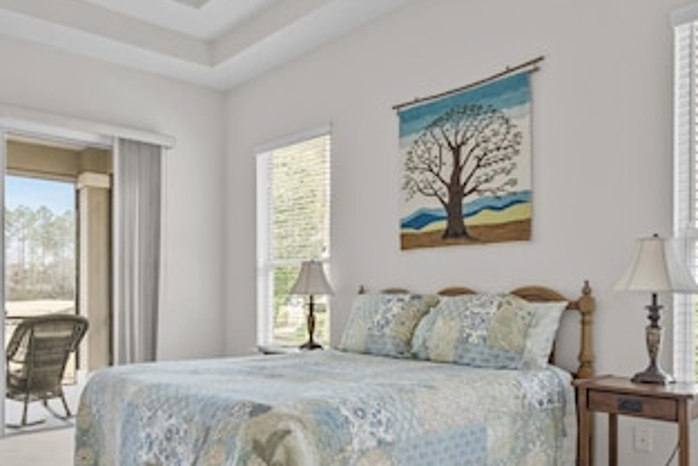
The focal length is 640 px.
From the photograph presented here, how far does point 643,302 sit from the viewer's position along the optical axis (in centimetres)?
318

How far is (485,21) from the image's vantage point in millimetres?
3930

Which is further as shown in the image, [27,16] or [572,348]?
[27,16]

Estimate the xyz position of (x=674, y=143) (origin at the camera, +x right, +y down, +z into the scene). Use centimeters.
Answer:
(142, -37, 317)

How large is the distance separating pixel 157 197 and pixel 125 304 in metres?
0.93

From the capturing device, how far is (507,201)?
3704mm

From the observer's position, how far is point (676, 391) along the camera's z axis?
2.63 meters

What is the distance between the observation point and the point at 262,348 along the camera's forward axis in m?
4.67

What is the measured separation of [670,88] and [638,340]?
1.14 m

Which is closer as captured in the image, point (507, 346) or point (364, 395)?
point (364, 395)

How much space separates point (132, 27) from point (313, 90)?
1.41 metres

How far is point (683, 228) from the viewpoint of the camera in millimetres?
3118

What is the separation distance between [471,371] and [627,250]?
3.15 ft

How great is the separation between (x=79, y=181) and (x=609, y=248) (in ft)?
12.0

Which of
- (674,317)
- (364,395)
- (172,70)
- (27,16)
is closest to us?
(364,395)

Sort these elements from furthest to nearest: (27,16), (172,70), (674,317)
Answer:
(172,70), (27,16), (674,317)

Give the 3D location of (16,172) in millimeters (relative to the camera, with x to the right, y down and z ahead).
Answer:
(-2431, -443, 4396)

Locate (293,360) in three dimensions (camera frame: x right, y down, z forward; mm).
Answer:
(-309, 684, 3331)

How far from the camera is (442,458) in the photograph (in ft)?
7.77

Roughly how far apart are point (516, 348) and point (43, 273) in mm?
3338

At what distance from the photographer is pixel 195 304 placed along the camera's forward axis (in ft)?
17.6

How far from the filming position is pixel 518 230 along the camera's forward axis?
3.64m

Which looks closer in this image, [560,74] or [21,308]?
[560,74]
